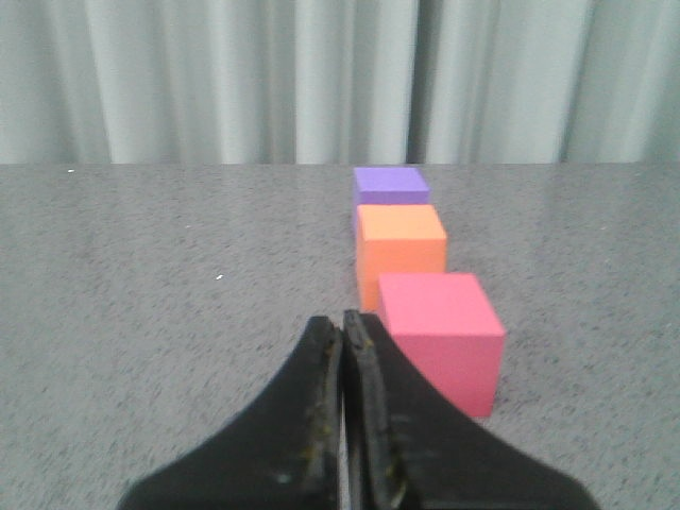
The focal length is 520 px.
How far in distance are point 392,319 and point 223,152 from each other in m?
0.455

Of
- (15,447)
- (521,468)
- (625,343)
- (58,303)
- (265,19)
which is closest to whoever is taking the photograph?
(521,468)

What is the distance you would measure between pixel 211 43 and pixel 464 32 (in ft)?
0.988

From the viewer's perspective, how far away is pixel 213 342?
1.165 ft

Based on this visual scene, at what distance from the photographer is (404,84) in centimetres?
65.5

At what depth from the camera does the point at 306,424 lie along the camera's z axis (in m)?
0.074

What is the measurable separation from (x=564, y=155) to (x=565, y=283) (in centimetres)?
37.0

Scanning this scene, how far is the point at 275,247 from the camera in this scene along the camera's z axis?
47.7 centimetres

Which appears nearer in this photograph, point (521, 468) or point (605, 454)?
point (521, 468)

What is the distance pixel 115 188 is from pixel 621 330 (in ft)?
1.694

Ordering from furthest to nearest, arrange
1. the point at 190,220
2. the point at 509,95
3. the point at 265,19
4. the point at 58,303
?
the point at 509,95 > the point at 265,19 > the point at 190,220 > the point at 58,303

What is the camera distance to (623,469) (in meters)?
0.273

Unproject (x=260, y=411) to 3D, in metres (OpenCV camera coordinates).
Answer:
(-0.012, 0.027, 0.078)

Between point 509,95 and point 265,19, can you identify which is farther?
point 509,95

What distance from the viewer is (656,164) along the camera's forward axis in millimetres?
716

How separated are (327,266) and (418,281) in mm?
146

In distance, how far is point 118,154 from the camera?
655 mm

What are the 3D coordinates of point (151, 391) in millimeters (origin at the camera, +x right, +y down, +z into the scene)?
(-114, 96, 314)

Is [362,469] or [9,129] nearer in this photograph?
[362,469]

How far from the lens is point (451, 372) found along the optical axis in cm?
28.6

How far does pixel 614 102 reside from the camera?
2.342 feet

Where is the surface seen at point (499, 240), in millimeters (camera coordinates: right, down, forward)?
(153, 9, 502)

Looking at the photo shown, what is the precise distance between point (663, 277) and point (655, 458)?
21.4 cm
